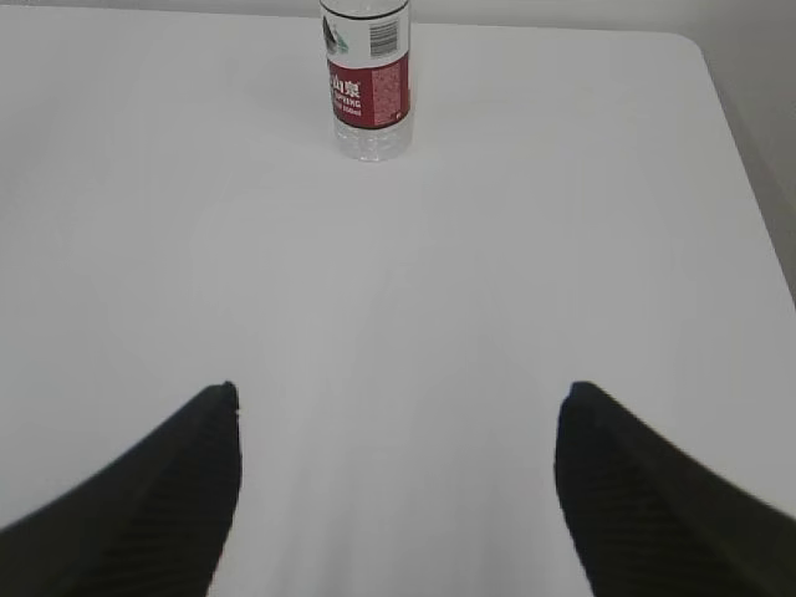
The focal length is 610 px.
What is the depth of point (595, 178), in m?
0.479
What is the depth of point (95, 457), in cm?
34.1
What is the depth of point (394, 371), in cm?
37.4
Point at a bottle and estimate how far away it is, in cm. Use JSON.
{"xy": [366, 31], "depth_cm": 40.2}
